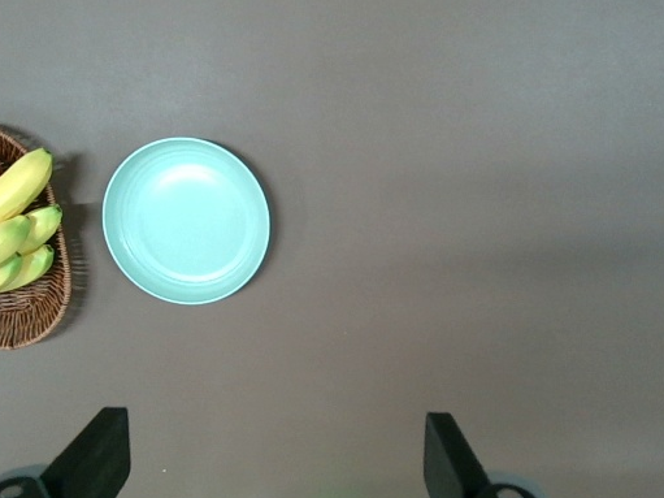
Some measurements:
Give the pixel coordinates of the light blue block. not in the image
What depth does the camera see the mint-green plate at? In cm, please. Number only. 60.3
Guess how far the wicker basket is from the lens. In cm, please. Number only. 62.3
